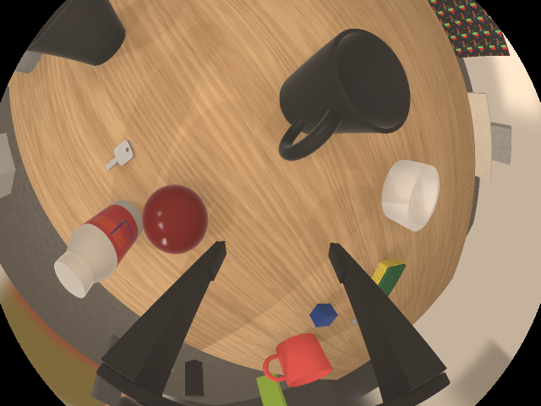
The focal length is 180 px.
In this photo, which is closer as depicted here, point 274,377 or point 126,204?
point 126,204

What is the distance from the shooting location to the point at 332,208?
199 millimetres

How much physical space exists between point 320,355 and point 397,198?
29.4cm

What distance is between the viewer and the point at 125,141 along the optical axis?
0.396 feet

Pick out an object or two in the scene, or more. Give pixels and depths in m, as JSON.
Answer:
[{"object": "bottle", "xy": [98, 247], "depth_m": 0.079}, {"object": "key", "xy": [122, 155], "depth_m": 0.123}, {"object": "mug", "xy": [325, 92], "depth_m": 0.082}, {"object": "cube", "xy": [323, 315], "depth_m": 0.231}, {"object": "ball", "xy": [175, 219], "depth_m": 0.107}, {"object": "sponge", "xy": [388, 274], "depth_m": 0.240}]

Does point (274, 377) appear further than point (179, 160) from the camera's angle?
Yes

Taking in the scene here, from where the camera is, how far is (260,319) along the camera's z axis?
0.769ft

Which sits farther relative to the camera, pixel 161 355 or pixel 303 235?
pixel 303 235

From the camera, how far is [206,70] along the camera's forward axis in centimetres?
12.3

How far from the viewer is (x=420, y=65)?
6.49 inches

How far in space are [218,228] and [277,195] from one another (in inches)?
2.67

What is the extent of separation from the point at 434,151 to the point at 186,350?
233.3 cm

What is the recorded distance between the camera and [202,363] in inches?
56.36

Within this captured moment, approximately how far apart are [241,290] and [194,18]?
0.315 meters

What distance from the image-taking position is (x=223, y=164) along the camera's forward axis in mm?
156

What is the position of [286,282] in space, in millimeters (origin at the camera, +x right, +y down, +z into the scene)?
(20, 105, 219)

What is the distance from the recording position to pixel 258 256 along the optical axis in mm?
195

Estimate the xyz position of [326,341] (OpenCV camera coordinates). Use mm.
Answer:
(134, 329, 323)
